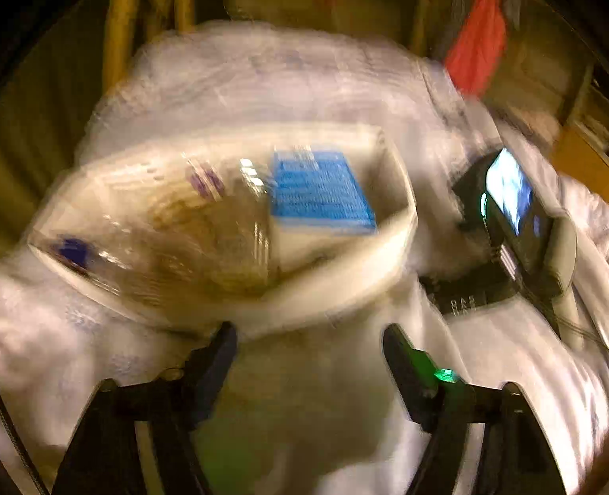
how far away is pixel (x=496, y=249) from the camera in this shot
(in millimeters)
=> Somewhere near 130 mm.
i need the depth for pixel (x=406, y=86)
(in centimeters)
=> I'd estimate 50.8 cm.
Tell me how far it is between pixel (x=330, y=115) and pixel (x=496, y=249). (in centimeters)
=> Best guess: 34.8 cm.
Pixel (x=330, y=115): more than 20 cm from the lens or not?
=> yes
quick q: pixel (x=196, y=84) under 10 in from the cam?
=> no
